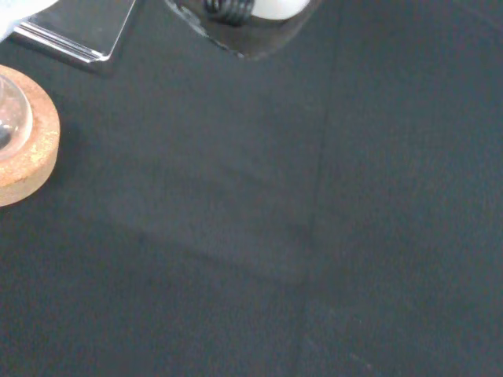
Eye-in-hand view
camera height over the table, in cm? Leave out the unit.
29.1
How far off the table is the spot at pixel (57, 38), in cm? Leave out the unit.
0.0
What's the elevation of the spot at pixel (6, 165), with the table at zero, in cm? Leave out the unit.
2.9
